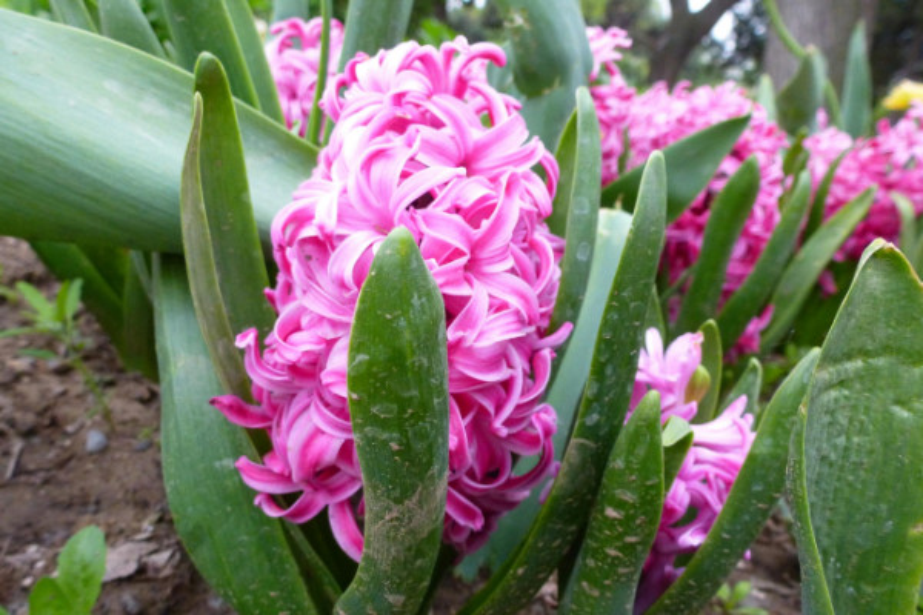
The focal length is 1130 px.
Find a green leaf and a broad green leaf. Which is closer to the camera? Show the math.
Green leaf: at (208, 271), depth: about 29.7 cm
Broad green leaf: at (563, 385), depth: about 36.0 cm
Comparison: 29.7 < 36.0
Closer to the camera: green leaf
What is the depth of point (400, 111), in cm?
31.7
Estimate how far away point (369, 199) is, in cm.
29.8
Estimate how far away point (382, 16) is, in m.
0.41
